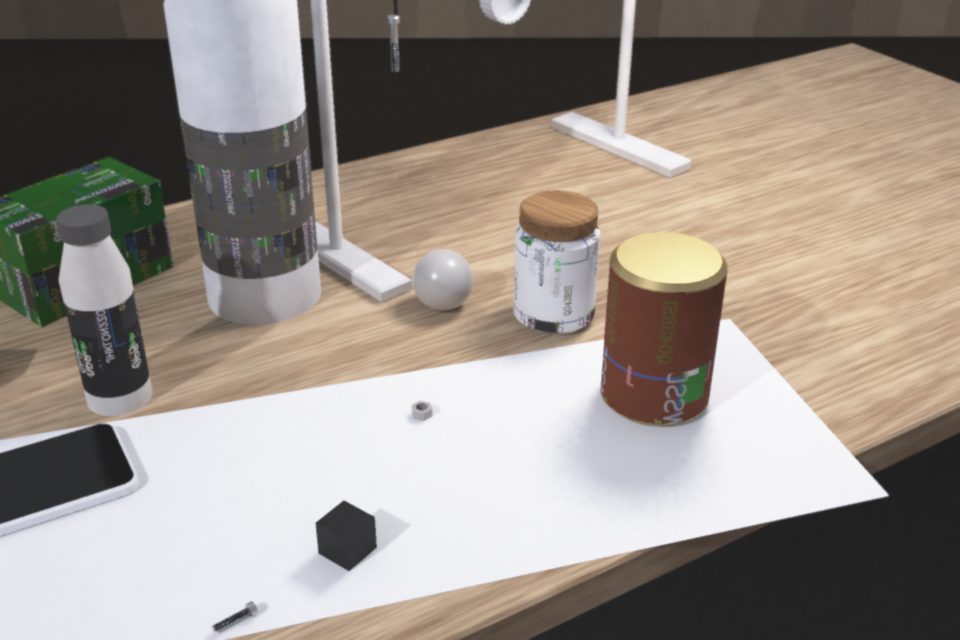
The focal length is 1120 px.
Given the bolt at (236, 616) and the spot at (860, 419), return the one closer to the camera.
A. the bolt at (236, 616)
B. the spot at (860, 419)
Answer: A
Which of the bottle at (102, 314) and the spot at (697, 592) is at the front, depth-wise?
A. the spot at (697, 592)
B. the bottle at (102, 314)
Answer: B
I'm checking: the can at (662, 327) further than 1600 mm from the camera?
A. No
B. Yes
Answer: A
Let me know the depth of the jar at (556, 262).
A. 519 mm
B. 796 mm
C. 1220 mm
Answer: B
Roughly how much farther back than the spot at (471, 545) is the spot at (641, 198)?
A. 380 mm
B. 262 mm
Answer: A
Estimate the real-world distance between the can at (662, 327) and the bolt at (236, 616).
A. 1263 mm
B. 149 mm
C. 303 mm
D. 619 mm
Answer: C
Depth to the spot at (290, 290), please.
A. 591 mm
B. 841 mm
C. 1197 mm
Answer: B
how far the jar at (556, 262) from the bottle at (102, 314)
A. 168 mm
B. 307 mm
Answer: B
